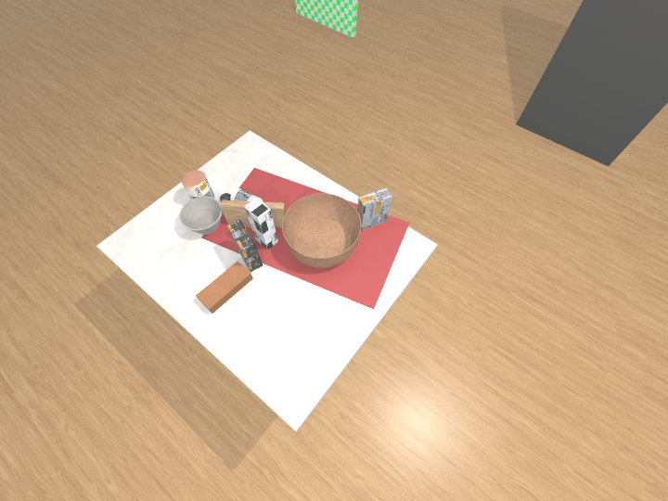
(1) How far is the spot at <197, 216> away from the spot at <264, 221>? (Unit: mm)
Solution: 297 millimeters.
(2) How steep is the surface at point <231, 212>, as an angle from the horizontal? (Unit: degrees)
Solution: 90°.
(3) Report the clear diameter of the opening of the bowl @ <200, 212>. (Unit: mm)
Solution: 120 millimeters.
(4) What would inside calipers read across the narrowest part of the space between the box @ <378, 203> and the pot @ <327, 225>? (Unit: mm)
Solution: 17 millimeters.
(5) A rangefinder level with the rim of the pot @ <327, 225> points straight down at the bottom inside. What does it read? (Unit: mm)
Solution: 99 millimeters.
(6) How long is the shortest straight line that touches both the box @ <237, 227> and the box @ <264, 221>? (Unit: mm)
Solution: 24 millimeters.
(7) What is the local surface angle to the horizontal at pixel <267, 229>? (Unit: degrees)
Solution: 90°.
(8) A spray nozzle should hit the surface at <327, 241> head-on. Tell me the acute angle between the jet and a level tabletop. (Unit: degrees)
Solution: 90°.
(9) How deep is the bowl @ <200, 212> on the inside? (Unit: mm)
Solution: 58 millimeters.
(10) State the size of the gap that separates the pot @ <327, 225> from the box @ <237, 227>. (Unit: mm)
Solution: 82 millimeters.
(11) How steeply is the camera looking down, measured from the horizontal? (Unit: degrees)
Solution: 59°.
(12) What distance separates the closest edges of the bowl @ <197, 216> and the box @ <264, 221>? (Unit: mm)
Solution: 107 millimeters.
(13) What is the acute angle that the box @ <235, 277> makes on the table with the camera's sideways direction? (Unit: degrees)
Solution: 47°.
